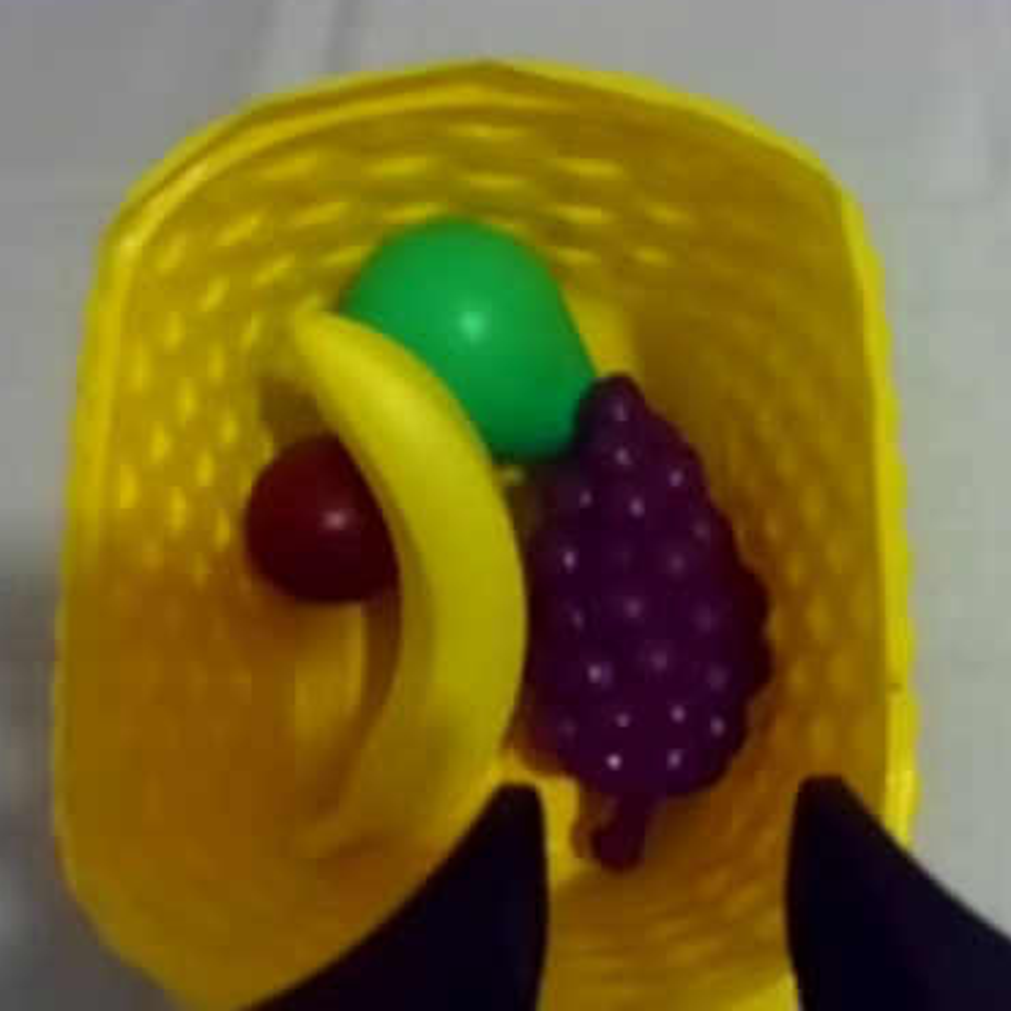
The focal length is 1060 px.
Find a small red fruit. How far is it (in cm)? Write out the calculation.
Location: (315, 520)
Edges: (286, 449), (337, 602)
Size in pixels = √((337 − 286)² + (602 − 449)²) = 161 px
Actual size ≈ 4.4 cm
Distance from the camera = focal length × actual size / size in pixels = 1060 × 4.4 / 161 = 29.0 cm
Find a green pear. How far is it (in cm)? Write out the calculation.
Location: (468, 326)
Edges: (392, 238), (574, 411)
Size in pixels = √((574 − 392)² + (411 − 238)²) = 251 px
Actual size ≈ 6.8 cm
Distance from the camera = focal length × actual size / size in pixels = 1060 × 6.8 / 251 = 28.7 cm
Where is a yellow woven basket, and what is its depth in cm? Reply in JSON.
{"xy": [140, 531], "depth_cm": 23.6}
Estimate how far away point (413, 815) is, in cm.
26.4
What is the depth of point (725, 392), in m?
0.281
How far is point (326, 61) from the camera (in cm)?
34.7
